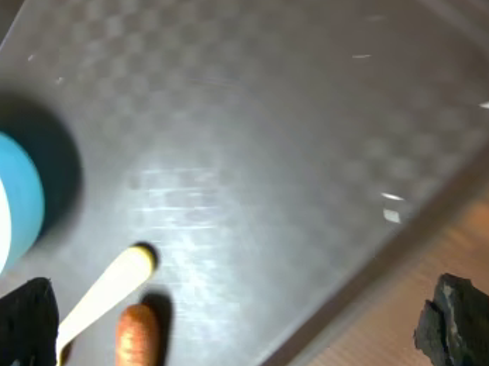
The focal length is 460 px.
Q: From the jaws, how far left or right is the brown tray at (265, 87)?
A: 1.6 centimetres right
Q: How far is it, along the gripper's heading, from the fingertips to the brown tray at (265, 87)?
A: 18.2 centimetres
